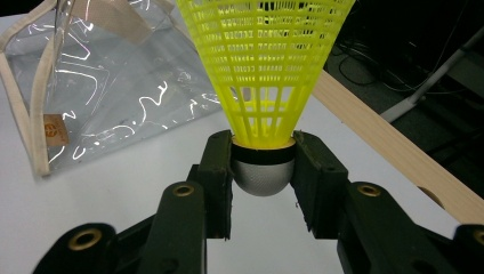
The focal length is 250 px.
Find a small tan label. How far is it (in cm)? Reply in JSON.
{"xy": [53, 130], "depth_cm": 23.9}
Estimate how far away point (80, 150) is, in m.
0.260
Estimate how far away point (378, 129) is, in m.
0.389
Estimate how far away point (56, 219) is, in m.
0.217
